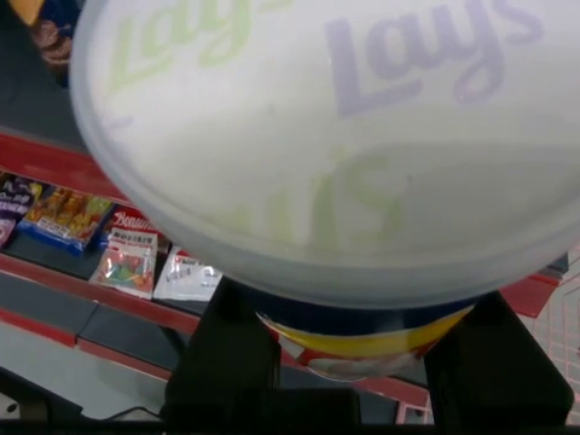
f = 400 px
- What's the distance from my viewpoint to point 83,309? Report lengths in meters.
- Around 1.16 m
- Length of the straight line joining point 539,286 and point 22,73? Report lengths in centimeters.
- Around 55 cm
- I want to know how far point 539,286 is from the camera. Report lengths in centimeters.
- Around 29 cm
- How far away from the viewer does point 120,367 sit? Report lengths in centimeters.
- Around 111 cm
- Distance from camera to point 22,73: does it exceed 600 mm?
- No
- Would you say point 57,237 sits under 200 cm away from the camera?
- Yes
